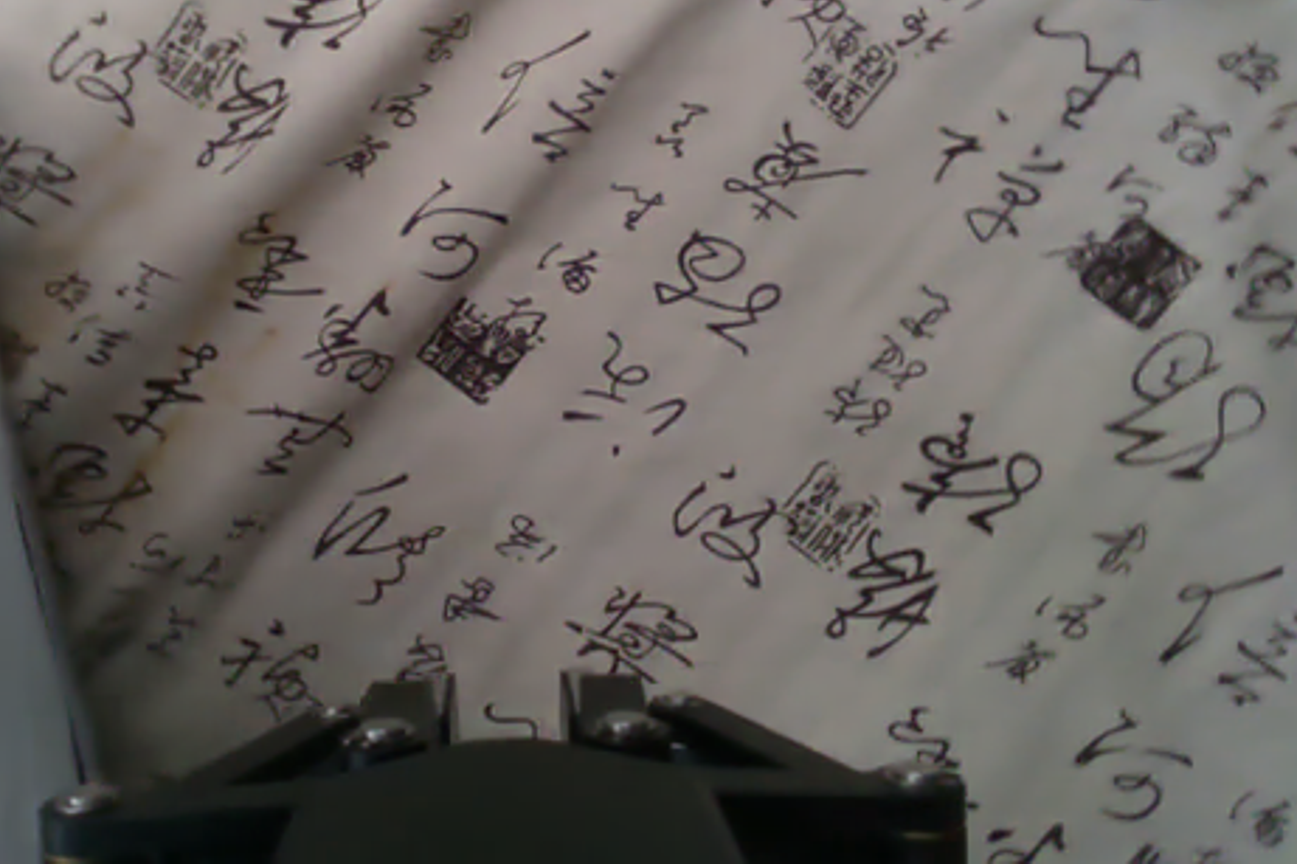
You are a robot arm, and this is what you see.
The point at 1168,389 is 0 centimetres above the tabletop.
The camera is 46 centimetres above the tabletop.
